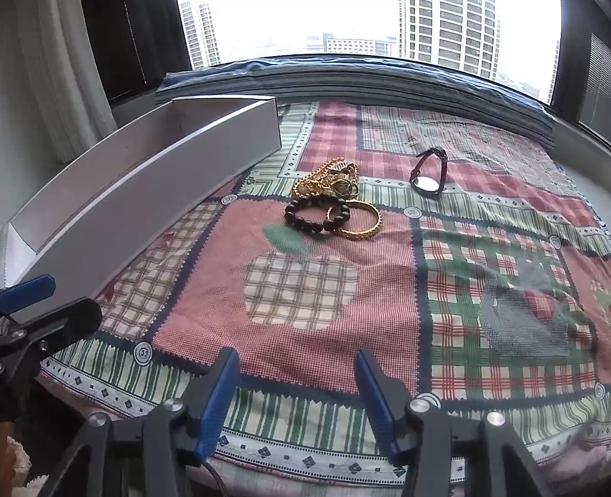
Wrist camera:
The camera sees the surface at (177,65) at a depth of 72.1 cm.
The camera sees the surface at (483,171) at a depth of 38.7 cm.
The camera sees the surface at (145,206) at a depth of 29.2 cm.
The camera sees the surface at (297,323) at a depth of 22.1 cm.
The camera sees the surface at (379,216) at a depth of 31.4 cm.
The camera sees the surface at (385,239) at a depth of 29.5 cm.
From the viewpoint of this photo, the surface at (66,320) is 8.3 cm away.
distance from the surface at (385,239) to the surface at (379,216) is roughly 3.4 cm
